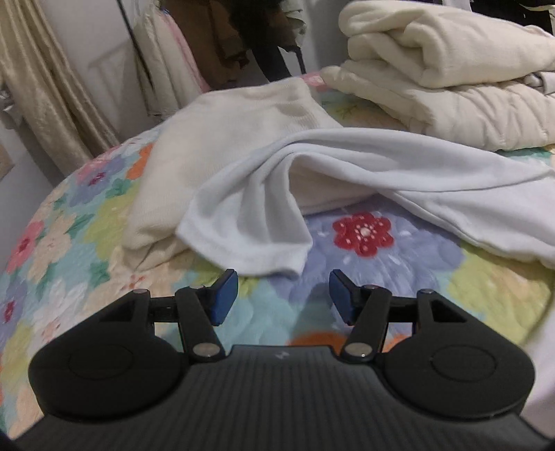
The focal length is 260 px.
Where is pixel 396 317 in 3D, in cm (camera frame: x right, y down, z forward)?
(4.6, 4.1, 8.9)

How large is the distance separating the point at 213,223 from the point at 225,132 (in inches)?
5.58

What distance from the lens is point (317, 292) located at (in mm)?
164

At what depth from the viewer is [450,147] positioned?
17.4cm

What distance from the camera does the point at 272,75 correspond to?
2.480 feet

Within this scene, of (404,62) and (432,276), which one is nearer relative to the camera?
(432,276)

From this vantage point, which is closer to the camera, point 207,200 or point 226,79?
point 207,200

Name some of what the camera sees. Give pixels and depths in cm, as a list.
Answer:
- bedspread [364, 236]: 18.6 cm
- quilted comforter [462, 118]: 18.1 cm
- cream garment [208, 146]: 27.2 cm

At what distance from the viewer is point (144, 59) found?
638 mm

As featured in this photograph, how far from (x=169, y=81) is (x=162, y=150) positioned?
50.9 centimetres

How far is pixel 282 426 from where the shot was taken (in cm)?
3.7

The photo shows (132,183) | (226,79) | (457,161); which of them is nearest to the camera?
(457,161)

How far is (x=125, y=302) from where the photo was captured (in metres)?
0.080

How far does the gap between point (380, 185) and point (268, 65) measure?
0.727 m

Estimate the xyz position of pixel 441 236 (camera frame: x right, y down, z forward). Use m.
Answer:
(0.122, 0.016, 0.169)

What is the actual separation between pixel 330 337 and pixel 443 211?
12.3 centimetres

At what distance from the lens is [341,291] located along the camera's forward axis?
115mm

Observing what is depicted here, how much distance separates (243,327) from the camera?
15.8 cm
